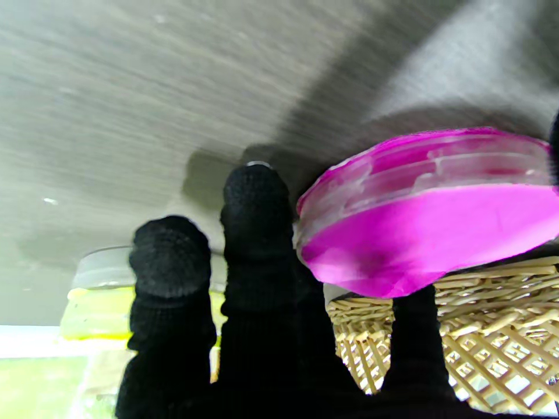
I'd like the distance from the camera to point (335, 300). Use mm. Around 293 millimeters.
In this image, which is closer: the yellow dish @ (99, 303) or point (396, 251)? Point (396, 251).
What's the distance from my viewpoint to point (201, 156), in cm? Around 8.8 centimeters.
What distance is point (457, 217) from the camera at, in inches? Around 3.2 inches.
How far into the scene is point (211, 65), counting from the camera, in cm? Around 6.1 centimeters.
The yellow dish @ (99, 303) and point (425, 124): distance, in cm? Around 14.2 centimeters.
